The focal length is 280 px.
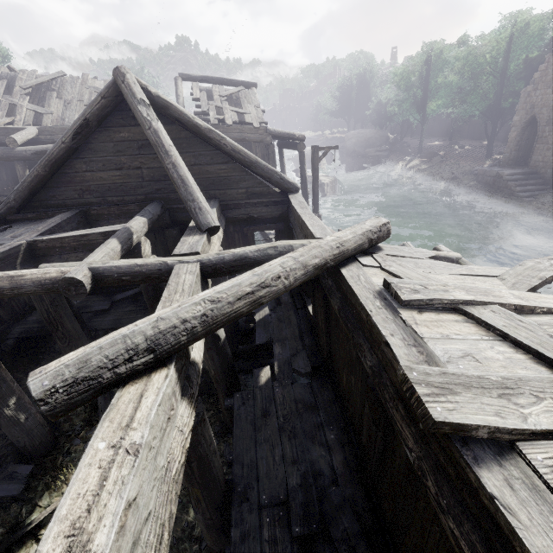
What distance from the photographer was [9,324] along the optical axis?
27.2 ft

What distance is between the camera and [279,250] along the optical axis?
461 cm

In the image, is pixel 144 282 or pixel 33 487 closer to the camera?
pixel 144 282

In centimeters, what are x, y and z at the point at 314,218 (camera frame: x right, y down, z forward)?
(90, -137, 648)

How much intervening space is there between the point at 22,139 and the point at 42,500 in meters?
13.9

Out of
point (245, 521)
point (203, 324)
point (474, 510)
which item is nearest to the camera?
point (474, 510)

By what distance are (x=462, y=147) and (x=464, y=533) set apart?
45928mm

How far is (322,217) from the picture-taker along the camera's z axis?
23984 millimetres

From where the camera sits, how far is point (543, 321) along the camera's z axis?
3.17 metres

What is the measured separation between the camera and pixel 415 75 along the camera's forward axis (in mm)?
34531

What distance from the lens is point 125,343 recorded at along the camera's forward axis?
239 cm

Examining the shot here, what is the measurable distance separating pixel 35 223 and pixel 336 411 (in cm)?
910

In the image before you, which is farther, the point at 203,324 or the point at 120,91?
the point at 120,91

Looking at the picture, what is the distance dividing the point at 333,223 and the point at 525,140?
17942 millimetres

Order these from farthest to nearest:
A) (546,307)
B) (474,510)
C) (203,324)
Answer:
1. (546,307)
2. (203,324)
3. (474,510)

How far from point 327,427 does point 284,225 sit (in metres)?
6.17

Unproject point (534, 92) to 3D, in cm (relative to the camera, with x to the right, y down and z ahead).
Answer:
(2036, -1450, 2183)

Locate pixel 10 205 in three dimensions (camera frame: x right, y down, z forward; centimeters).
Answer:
(-747, -200, 777)

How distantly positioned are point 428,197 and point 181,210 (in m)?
24.5

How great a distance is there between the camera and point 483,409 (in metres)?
1.84

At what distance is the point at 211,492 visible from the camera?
3.64 meters

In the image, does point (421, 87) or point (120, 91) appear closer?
point (120, 91)

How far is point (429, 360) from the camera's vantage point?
2477mm
